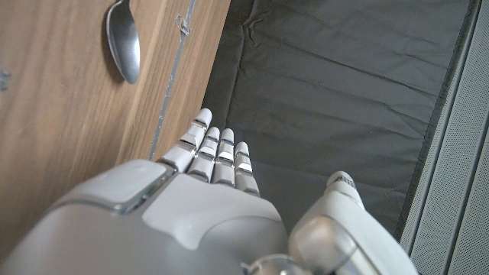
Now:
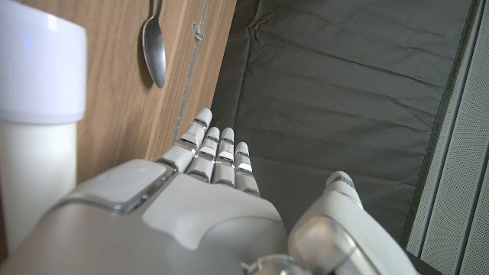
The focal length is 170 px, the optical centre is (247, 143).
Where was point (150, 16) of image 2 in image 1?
[118, 1]
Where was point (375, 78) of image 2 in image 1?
[370, 83]
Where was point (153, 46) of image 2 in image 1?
[123, 35]
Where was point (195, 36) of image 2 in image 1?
[181, 29]
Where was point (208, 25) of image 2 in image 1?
[196, 19]
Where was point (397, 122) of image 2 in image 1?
[390, 129]
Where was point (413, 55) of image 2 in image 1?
[408, 62]
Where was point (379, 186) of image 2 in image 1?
[370, 192]
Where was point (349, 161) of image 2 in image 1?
[343, 167]
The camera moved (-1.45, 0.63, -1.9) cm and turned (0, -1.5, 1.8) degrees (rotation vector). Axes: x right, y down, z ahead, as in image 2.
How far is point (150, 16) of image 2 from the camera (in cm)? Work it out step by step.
In image 1: (118, 1)
Lens distortion: small, but non-square pixels can throw off triangulation
Estimated depth ≈ 17.1 cm
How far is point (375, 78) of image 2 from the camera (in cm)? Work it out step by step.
In image 1: (370, 83)
Lens distortion: small
Corrected for the turn = (370, 83) rotated by (0, 1.5, -1.8) degrees = (375, 78)
Parallax in x = 375 - 375 = 0 px, too small to triangulate
Estimated depth ≈ 61.7 cm
